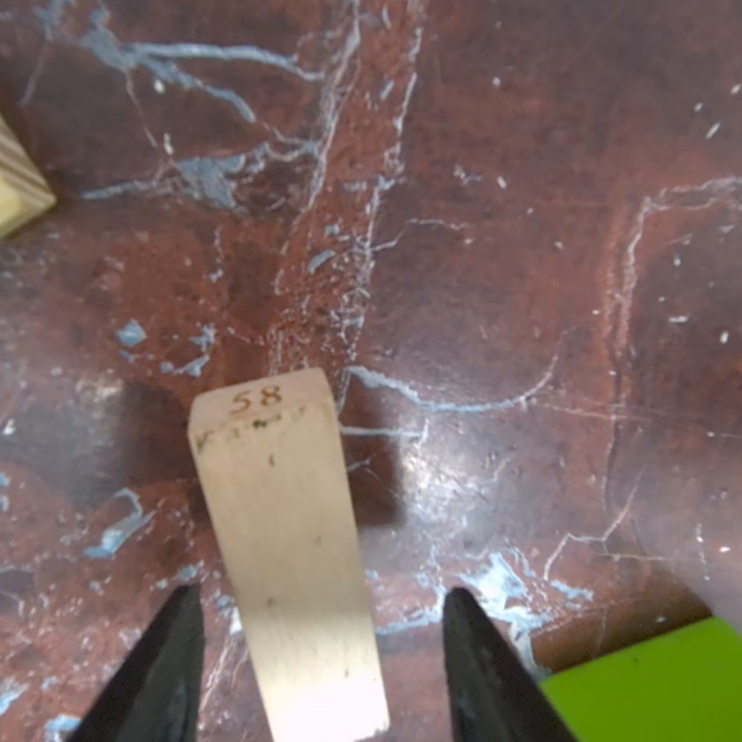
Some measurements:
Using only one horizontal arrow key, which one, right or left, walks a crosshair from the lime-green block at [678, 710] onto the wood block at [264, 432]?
left

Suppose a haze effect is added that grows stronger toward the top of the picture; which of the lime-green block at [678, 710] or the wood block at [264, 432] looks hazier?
the wood block

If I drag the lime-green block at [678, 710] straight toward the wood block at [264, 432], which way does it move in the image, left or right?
left

